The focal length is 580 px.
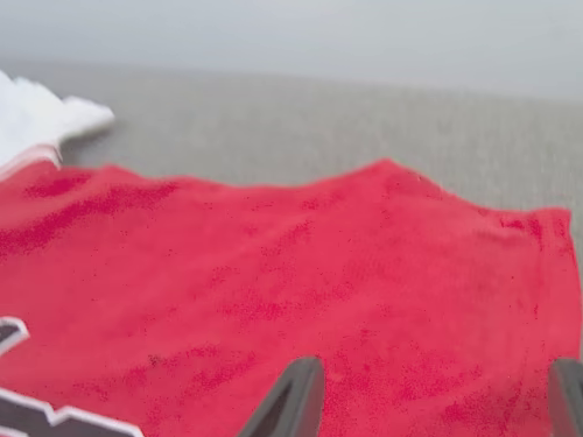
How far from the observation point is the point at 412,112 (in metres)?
0.344

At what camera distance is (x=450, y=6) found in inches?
19.51

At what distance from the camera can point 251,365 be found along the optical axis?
224mm

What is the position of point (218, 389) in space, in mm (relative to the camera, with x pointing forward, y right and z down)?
(221, -27, 64)

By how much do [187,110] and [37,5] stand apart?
1.193 feet

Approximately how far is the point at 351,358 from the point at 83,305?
4.79 inches

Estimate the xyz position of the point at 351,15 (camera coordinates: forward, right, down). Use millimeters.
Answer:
(539, 55, -176)

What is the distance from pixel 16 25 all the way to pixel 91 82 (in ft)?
1.036

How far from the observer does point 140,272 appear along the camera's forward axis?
275mm

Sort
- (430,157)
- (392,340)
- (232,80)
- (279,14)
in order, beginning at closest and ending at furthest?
1. (392,340)
2. (430,157)
3. (232,80)
4. (279,14)

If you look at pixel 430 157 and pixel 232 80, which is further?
pixel 232 80

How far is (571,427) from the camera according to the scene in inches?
3.14

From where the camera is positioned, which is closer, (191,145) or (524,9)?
(191,145)

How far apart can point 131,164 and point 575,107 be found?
0.251 meters

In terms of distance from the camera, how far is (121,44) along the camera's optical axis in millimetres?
657

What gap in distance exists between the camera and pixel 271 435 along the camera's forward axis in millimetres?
88

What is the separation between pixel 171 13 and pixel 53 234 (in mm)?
364

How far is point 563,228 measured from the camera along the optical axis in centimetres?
23.4

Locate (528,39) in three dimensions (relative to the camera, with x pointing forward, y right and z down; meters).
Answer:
(0.486, 0.199, -0.154)

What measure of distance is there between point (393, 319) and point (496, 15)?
1.182ft

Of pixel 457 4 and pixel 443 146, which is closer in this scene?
pixel 443 146

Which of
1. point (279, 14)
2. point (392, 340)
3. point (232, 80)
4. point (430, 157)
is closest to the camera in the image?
point (392, 340)

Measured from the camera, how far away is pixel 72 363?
24.6cm
